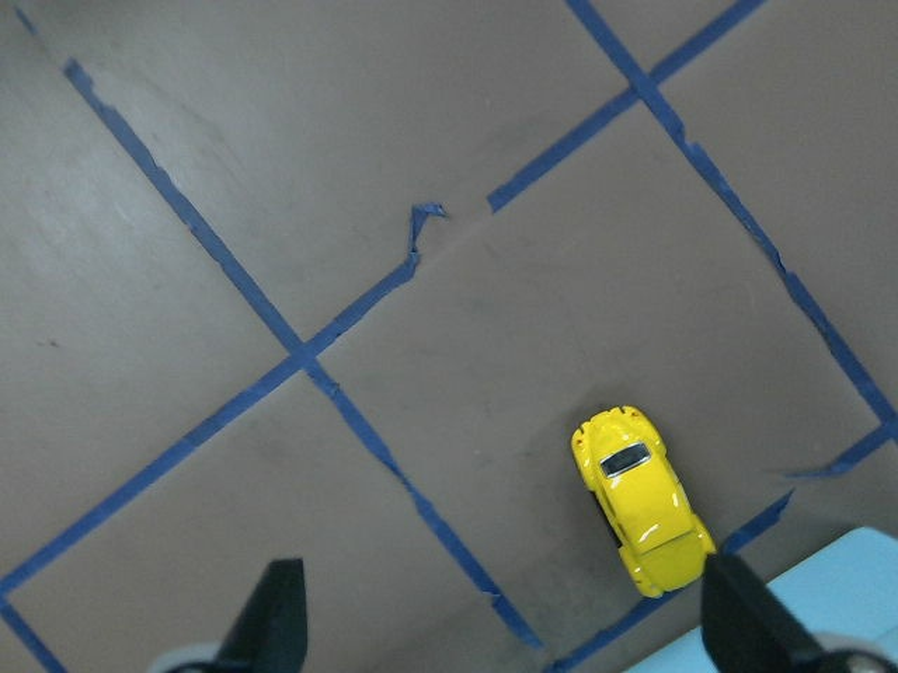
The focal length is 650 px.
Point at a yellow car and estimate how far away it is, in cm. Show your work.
Pixel: (665, 543)
Edge pixels: (598, 414), (684, 585)
Size in the image = √((684 - 598)² + (585 - 414)²) = 191 px
Physical size ≈ 10.2 cm
Distance = focal length × physical size / size in the image = 650 × 10.2 / 191 = 34.7 cm
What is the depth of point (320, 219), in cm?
36.3
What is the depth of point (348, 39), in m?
0.354
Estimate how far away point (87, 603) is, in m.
0.387
